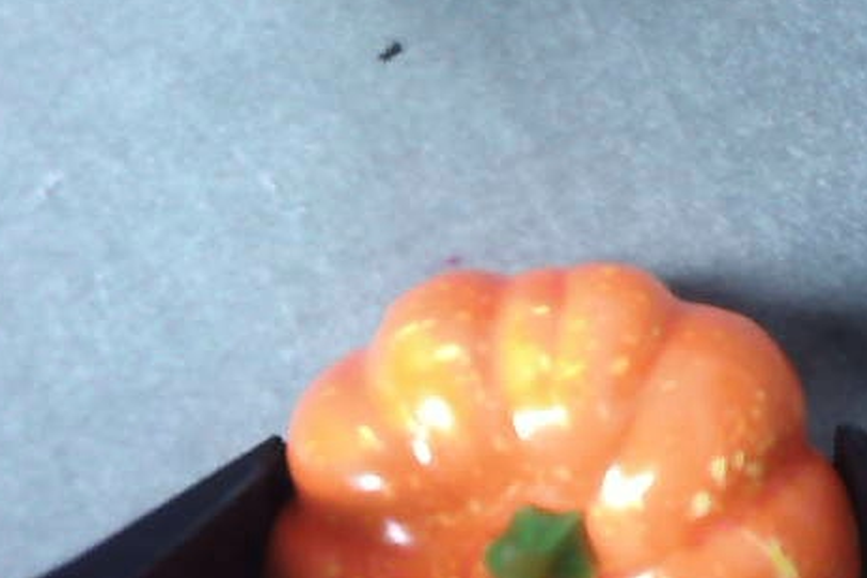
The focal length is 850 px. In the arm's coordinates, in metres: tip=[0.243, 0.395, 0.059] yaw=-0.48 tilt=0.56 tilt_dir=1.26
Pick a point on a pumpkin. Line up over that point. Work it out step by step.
Pumpkin: pixel (567, 496)
Spot straight below the gripper: (567, 460)
Gap right in the picture ≈ 0.003 m
Gap up in the picture ≈ -0.003 m
Picture right, in the arm's axes = (cos(yaw), sin(yaw)) = (cos(-0.48), sin(-0.48)) = (0.887, -0.462)
Picture up, in the arm's axes = (-sin(yaw), cos(yaw)) = (0.462, 0.887)
Move = gap right × picture right + gap up × picture up = 0.003 × (0.887, -0.462) + (-0.003) × (0.462, 0.887) = (0.001, -0.004) m
Target = tip + move = (0.243, 0.395) + (0.001, -0.004) = (0.244, 0.391) m
Distance to move = √(0.001² + (-0.004)²) = 0.004 m
Already lined up (within 0.02 m)? 0.004 < 0.02, so yes
